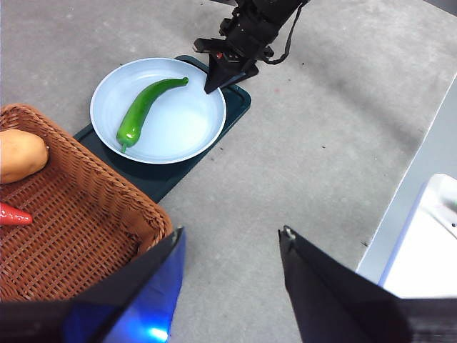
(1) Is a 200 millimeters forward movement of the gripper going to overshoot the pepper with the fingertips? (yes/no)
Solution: No.
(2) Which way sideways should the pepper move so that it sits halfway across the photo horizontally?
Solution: Right.
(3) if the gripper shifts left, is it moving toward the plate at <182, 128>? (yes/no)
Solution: Yes.
